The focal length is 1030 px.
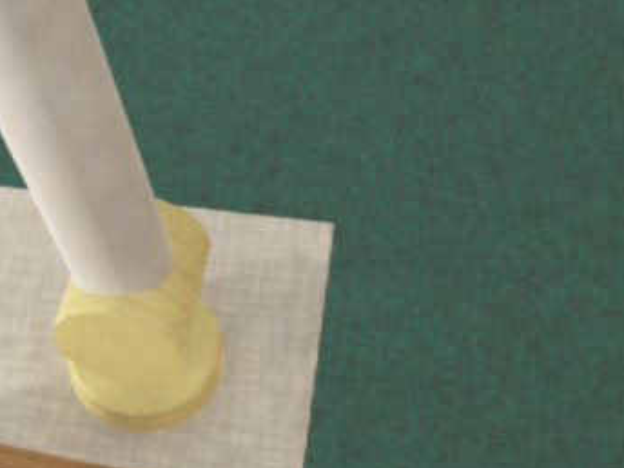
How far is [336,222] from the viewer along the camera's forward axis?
204.1 centimetres

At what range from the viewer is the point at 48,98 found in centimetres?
53.1

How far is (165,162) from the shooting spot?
2.116m

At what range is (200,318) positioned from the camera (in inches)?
31.38

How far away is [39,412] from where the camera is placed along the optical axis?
30.67 inches

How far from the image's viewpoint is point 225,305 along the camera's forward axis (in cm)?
84.7

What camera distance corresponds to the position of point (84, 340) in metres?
0.689

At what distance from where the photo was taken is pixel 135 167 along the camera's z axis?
61.1cm

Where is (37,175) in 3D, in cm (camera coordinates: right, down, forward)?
(-15.7, -3.4, 57.8)

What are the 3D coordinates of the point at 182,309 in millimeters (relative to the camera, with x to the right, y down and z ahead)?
(-89, 51, 691)

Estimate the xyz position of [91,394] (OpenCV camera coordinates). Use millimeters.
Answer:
(-165, 120, 753)

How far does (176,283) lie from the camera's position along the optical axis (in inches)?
27.33
